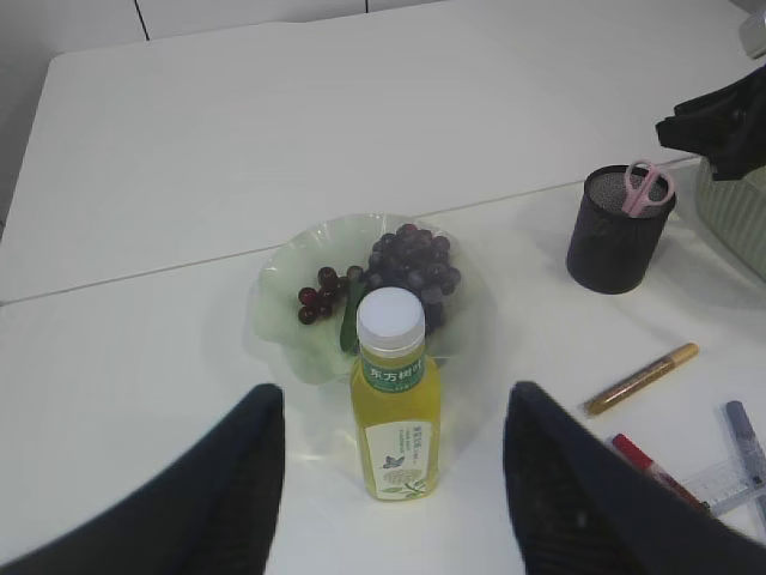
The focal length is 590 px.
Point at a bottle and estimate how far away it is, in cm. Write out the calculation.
Position in the image: (395, 377)
Edge pixels: (351, 394), (439, 394)
Size in the image = 439 - 351 = 88 px
Real size ≈ 5.8 cm
Distance from the camera = focal length × real size / size in the image = 590 × 5.8 / 88 = 38.9 cm
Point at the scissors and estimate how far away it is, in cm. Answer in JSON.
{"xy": [637, 200], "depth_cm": 56.5}
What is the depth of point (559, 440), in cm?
9.3
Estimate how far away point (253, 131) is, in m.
0.84
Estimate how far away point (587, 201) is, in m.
0.56
